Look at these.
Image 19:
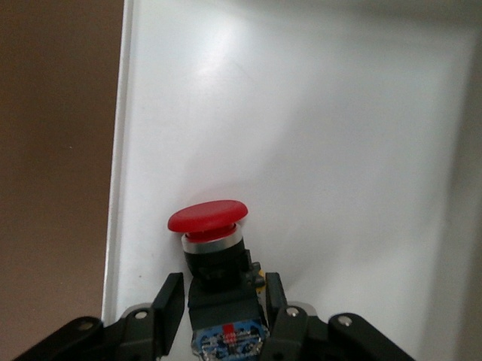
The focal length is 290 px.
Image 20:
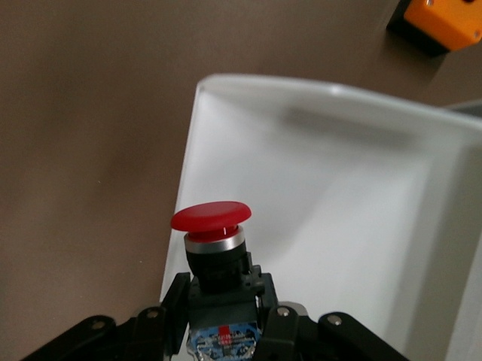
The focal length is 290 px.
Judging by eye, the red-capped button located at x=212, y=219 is 0.127 m from the camera.
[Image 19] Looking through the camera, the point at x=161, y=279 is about 0.164 m away.
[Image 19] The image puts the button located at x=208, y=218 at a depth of 0.139 m.
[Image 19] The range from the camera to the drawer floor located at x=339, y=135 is 0.162 m.
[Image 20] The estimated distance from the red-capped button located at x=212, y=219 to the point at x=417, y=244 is 0.192 m.
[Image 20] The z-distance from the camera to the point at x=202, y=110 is 0.198 m.
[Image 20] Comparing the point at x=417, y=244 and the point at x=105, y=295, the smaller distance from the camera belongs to the point at x=417, y=244.
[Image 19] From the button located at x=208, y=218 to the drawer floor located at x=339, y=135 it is 0.085 m.
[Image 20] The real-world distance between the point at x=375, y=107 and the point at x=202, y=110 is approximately 0.118 m.
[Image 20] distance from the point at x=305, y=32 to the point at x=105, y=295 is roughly 0.408 m
